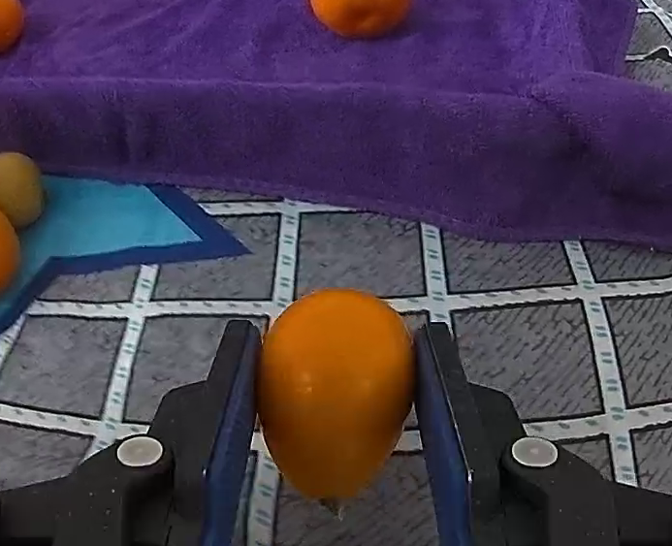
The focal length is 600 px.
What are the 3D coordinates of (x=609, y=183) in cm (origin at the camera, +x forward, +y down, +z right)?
(15.5, -2.3, 7.7)

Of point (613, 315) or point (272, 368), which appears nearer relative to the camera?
point (272, 368)

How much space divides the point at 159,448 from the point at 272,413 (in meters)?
0.03

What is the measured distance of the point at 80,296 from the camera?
17.3 cm

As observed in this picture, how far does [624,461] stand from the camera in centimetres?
12.8

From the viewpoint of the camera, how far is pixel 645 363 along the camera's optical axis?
0.14 m

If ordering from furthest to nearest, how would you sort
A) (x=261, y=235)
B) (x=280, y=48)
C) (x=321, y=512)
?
(x=280, y=48)
(x=261, y=235)
(x=321, y=512)

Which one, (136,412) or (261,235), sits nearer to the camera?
(136,412)

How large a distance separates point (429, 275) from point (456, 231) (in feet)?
0.06

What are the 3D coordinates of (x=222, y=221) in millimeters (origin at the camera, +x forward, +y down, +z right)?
(188, -16, -36)

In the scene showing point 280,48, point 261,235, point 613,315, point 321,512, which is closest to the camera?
point 321,512

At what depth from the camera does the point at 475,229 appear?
0.572ft

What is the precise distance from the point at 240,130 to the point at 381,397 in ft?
0.34

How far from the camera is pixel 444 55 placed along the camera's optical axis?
0.23 meters

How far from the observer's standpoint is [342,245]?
0.18m

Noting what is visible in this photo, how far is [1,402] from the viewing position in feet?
0.48

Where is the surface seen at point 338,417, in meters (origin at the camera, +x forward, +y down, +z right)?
(0.103, 0.025, 0.001)

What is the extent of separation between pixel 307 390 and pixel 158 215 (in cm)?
11.1

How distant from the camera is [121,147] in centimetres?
19.1

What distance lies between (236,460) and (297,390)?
0.065 ft

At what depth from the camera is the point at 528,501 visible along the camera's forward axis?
0.08m

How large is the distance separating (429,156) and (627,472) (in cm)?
10.1
